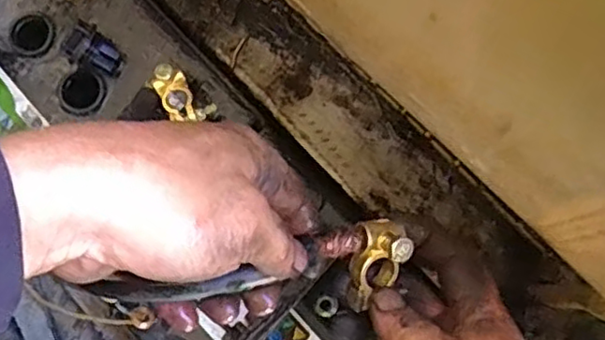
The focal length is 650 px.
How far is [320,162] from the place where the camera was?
528 millimetres

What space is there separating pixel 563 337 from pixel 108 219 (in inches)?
15.82

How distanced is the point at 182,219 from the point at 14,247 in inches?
2.17

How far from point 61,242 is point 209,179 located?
2.19 inches

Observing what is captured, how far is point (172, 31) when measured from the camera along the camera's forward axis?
1.589ft

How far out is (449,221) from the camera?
20.40 inches

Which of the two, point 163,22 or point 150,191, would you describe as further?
point 163,22

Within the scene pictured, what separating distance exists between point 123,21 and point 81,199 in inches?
11.48

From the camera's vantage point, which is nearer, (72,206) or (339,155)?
(72,206)

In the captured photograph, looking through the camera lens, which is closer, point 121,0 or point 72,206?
point 72,206

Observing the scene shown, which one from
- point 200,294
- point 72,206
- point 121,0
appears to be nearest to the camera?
point 72,206

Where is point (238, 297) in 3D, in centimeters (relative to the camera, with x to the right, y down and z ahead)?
(-3.0, 6.0, 30.9)

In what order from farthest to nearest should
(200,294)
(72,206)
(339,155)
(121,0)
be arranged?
(339,155), (121,0), (200,294), (72,206)

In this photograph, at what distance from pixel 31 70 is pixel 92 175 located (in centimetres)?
30.3

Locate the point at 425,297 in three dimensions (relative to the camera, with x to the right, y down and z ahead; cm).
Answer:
(6.5, 6.7, 34.9)

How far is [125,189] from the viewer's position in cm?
22.0

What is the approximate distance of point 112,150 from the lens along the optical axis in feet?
0.731

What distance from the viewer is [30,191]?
0.206m

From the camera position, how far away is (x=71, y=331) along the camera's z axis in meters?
0.509

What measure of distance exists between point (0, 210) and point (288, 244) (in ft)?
0.396

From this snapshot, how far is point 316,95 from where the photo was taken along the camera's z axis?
53.6cm

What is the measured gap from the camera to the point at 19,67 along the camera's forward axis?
1.570ft

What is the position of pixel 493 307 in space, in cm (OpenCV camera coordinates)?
(9.1, 6.6, 31.7)
